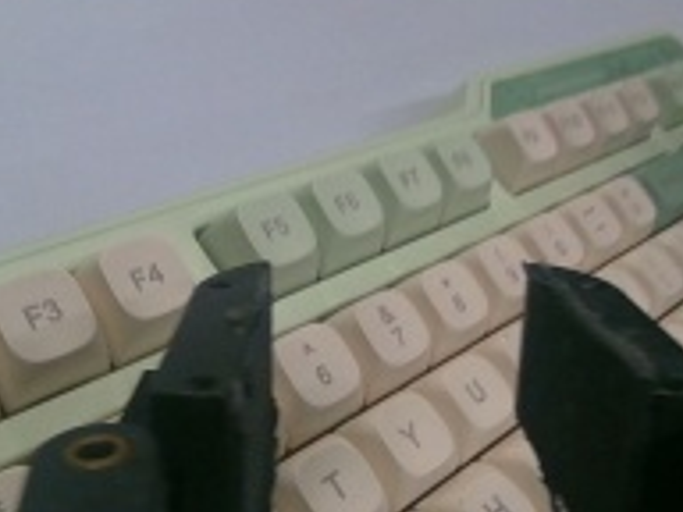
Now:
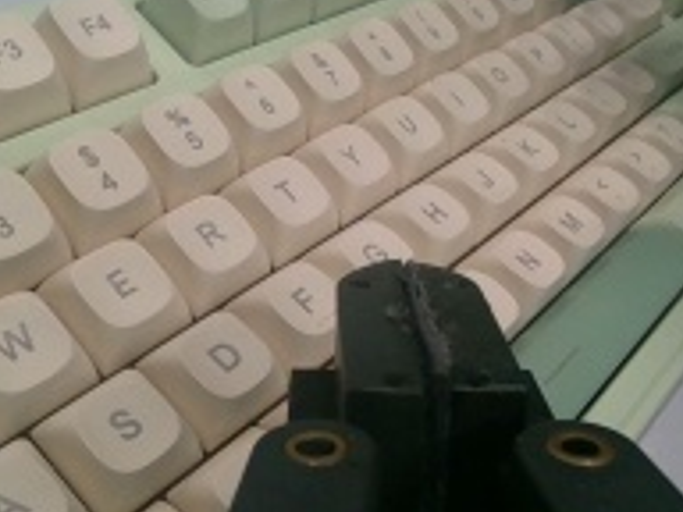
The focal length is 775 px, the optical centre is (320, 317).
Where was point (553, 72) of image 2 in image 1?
hidden
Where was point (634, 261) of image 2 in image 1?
out of view
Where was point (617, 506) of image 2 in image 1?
on the gripper
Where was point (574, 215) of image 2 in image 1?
hidden
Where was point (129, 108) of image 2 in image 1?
hidden
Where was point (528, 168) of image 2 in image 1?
hidden
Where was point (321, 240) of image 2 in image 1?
out of view
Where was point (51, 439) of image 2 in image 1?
out of view
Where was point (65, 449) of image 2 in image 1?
out of view
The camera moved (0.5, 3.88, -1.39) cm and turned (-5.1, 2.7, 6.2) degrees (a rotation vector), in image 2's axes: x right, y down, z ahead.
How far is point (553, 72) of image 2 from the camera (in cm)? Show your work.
Match in image 1: hidden, so can't triangulate
Depth ≈ 19.7 cm
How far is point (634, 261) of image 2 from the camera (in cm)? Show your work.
Match in image 1: out of view, so can't triangulate
Depth ≈ 16.8 cm
